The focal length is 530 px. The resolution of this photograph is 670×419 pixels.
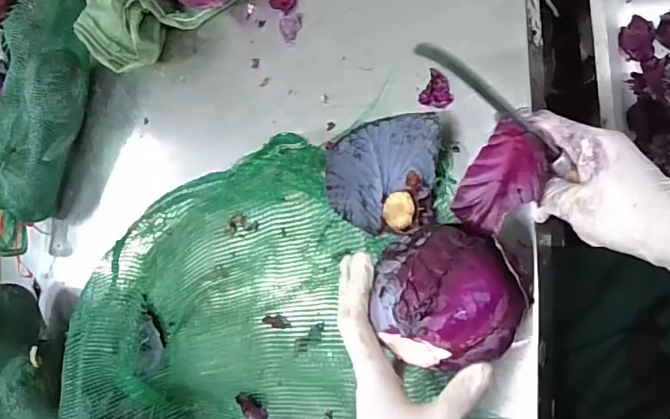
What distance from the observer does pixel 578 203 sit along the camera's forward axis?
284 mm

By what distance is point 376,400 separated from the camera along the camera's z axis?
33.2 cm

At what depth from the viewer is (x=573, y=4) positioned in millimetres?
928

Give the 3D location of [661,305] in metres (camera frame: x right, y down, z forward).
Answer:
(0.296, 0.098, 0.418)

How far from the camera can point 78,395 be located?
0.617m

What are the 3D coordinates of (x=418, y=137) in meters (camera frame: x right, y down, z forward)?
(0.069, -0.060, 0.431)

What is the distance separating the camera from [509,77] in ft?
1.309

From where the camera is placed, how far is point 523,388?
39.0cm

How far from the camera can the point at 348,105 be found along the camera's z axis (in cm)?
49.5

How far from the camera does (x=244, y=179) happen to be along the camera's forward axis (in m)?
0.508

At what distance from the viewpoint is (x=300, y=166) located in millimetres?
489

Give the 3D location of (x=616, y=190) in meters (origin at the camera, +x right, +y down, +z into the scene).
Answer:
(0.159, -0.009, 0.269)
